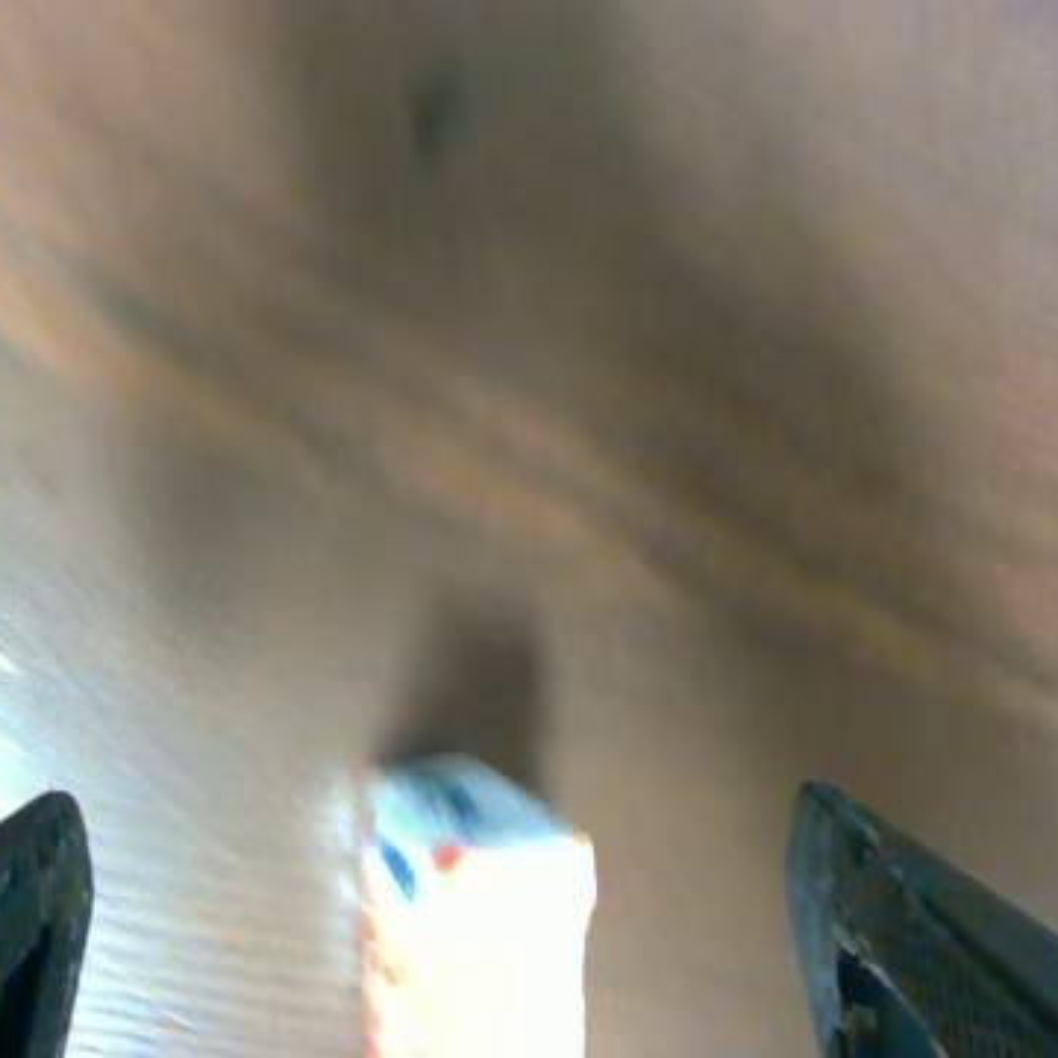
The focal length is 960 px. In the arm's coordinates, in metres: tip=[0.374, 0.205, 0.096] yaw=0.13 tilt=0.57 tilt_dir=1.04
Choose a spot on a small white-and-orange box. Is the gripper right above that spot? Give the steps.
Small white-and-orange box: pixel (477, 900)
Where the gripper would land: (231, 699)
Offset right in the image: about 0.032 m
Offset up in the image: about -0.026 m
Image right, in the arm's axes = (cos(yaw), sin(yaw)) = (cos(0.13), sin(0.13)) = (0.992, 0.130)
Image up, in the arm's axes = (-sin(yaw), cos(yaw)) = (-0.130, 0.992)
Move = offset right * image right + offset up * image up = 0.032 * (0.992, 0.130) + (-0.026) * (-0.130, 0.992) = (0.035, -0.022) m
New position = tip + move = (0.374, 0.205) + (0.035, -0.022) = (0.409, 0.183) m
Distance to move = sqrt(0.035^2 + (-0.022)^2) = 0.041 m
Lined up (within 0.02 m)? 0.041 >= 0.02, so no
